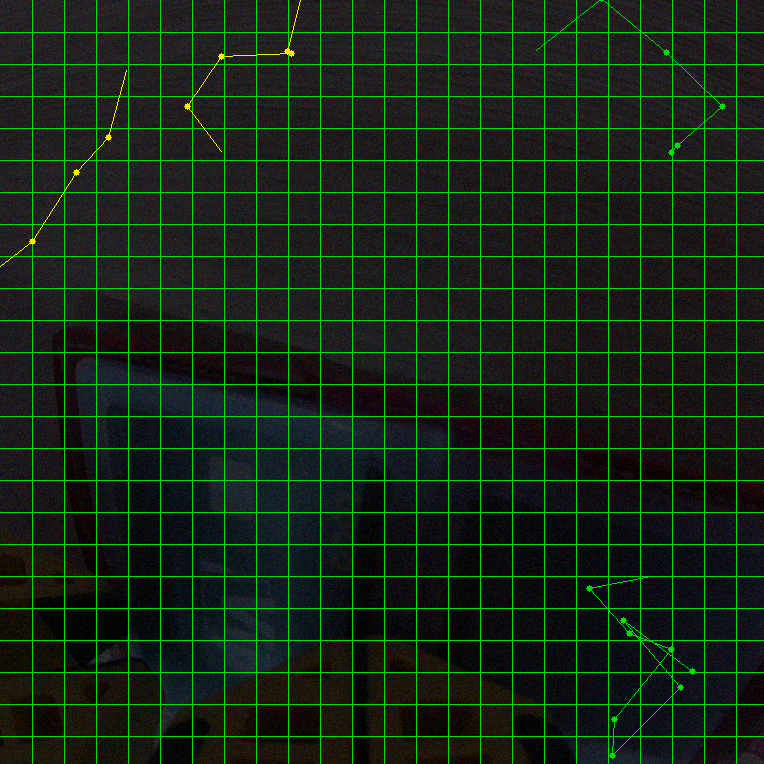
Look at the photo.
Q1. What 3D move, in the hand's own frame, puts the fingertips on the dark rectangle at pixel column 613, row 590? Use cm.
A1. 3.6 centimeters right, 2.8 centimeters up and 1.1 centimeters back

